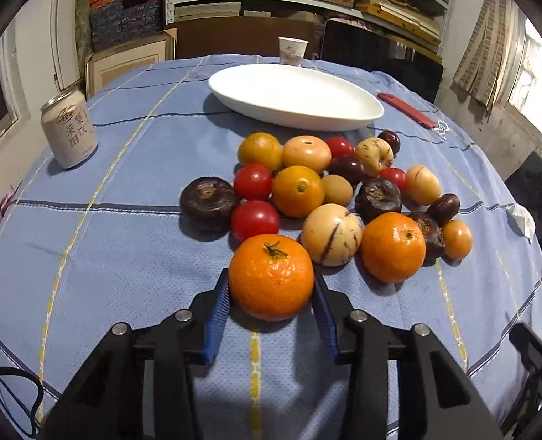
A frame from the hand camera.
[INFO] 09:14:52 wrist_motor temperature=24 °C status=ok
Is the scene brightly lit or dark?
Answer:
It is fairly bright, with what looks like daylight coming in from the sides.
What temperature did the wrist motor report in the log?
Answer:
The wrist motor reported 24 °C.
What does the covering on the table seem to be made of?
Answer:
It seems to be made of fabric.
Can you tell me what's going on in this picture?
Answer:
A black gripper is at an orange fruit in front of a pile of round fruits and vegetables on a cloth-covered table, with a white dish, a can and a cup farther back.
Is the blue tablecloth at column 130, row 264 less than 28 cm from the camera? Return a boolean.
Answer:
true
